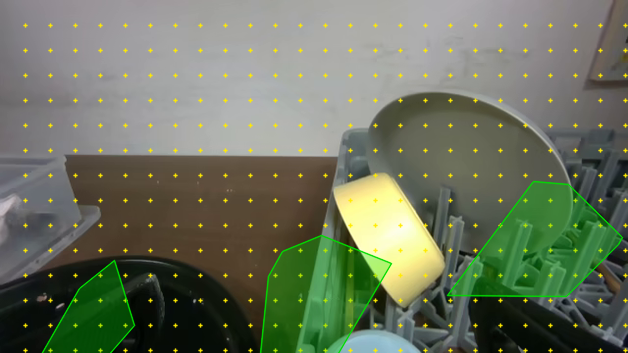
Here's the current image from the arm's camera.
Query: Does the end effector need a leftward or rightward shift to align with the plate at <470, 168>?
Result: right
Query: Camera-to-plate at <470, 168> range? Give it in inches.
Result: 11.4 inches
